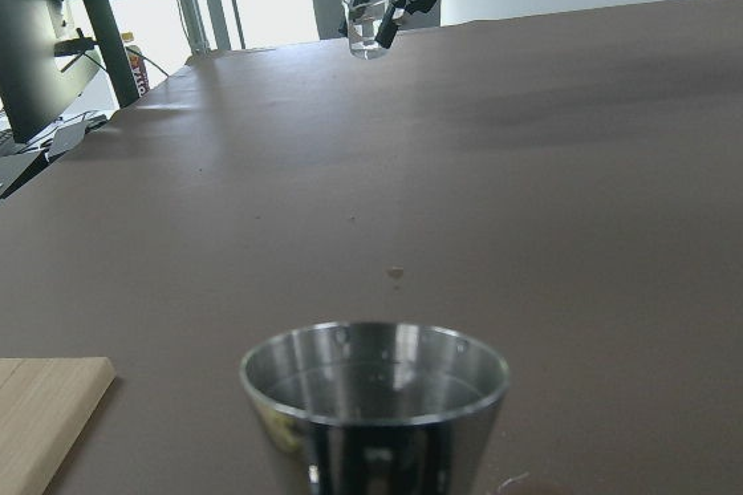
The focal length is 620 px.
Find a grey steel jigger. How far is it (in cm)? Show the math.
Position in the image: (378, 489)
Edges: (267, 440), (486, 440)
Size in the image = 486 − 267 = 219 px
Physical size ≈ 3.9 cm
Depth = focal length × physical size / size in the image = 620 × 3.9 / 219 = 11.0 cm
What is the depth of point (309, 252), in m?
0.53
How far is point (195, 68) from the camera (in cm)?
122.8
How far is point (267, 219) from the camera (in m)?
0.59
